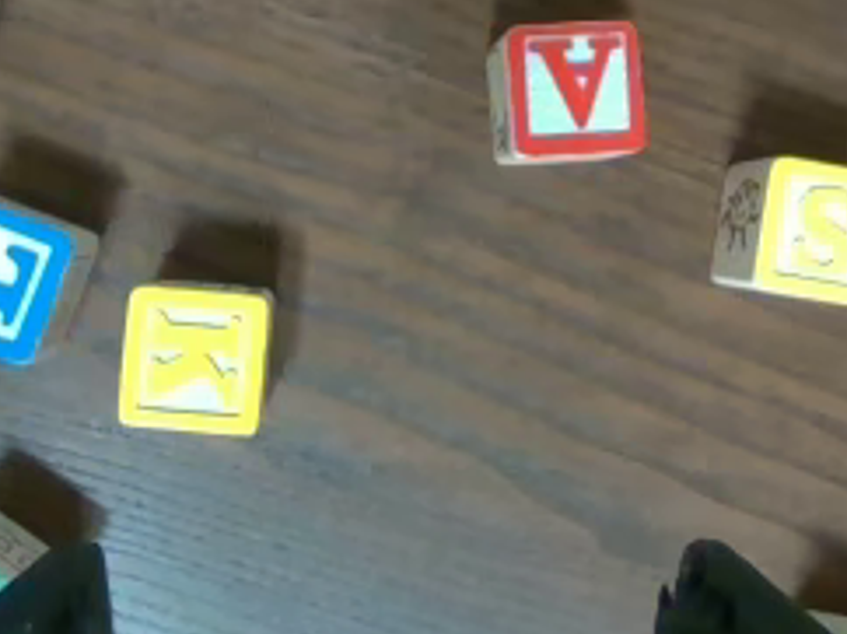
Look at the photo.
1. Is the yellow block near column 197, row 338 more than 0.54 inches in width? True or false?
True
